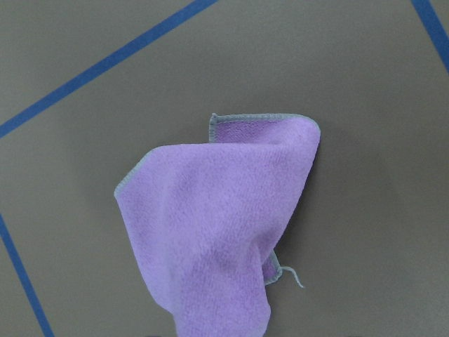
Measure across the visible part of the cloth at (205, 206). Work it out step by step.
Real size ≈ 14.3 cm
Endpoints: (174, 318), (231, 115)
Apparent size = √((231 - 174)² + (318 - 115)²) = 211 px
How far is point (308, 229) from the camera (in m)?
0.242
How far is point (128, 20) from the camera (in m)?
0.263
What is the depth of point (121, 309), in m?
0.278
